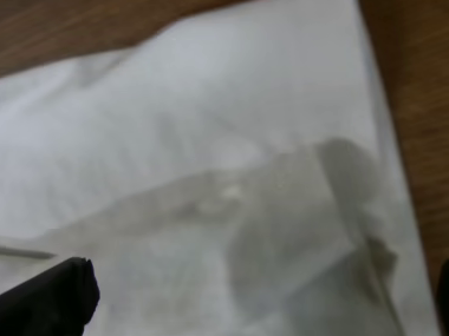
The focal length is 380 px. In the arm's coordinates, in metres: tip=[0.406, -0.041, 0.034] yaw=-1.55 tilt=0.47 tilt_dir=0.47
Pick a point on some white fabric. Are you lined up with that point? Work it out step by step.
White fabric: at (182, 157)
Spot straight below the gripper: (294, 233)
Error right in the image: about -0.045 m
Error up in the image: about 0.026 m
Image right, in the arm's axes = (cos(yaw), sin(yaw)) = (cos(-1.55), sin(-1.55)) = (0.021, -1.000)
Image up, in the arm's axes = (-sin(yaw), cos(yaw)) = (1.000, 0.021)
Move = error right * image right + error up * image up = -0.045 * (0.021, -1.000) + 0.026 * (1.000, 0.021) = (0.025, 0.046) m
Goal = tip + move = (0.406, -0.041) + (0.025, 0.046) = (0.431, 0.005) m
Length of the move = sqrt(0.025^2 + 0.046^2) = 0.052 m
Lined up (within 0.02 m)? 0.052 >= 0.02, so no
